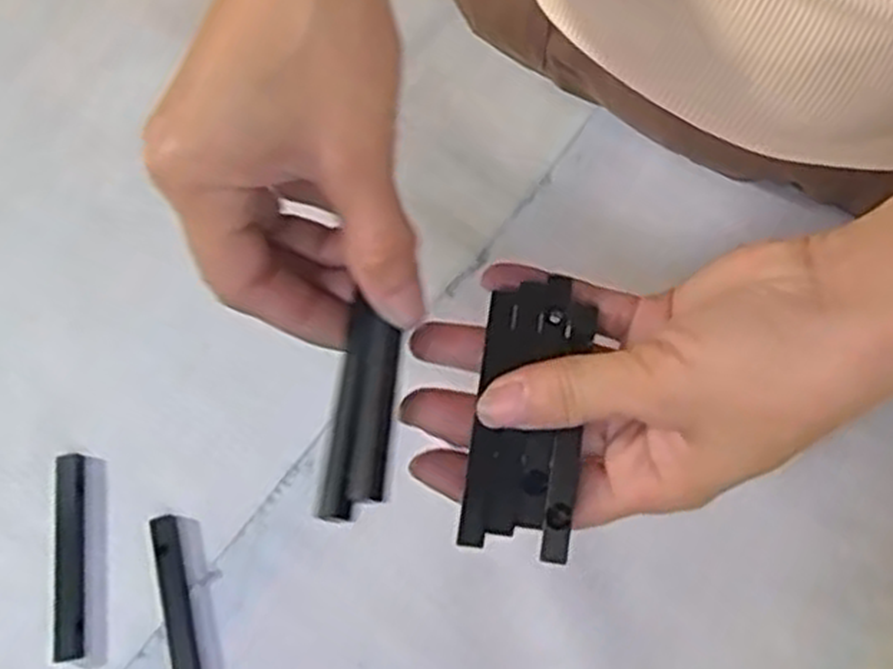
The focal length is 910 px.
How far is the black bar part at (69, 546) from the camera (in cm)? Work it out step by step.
Endpoints: (70, 453), (68, 662)
Actual size ≈ 8.0 cm
Size in pixels = √((70 − 68)² + (662 − 453)²) = 209 px
Distance from the camera = focal length × actual size ÷ size in pixels = 910 × 8.0 ÷ 209 = 34.8 cm
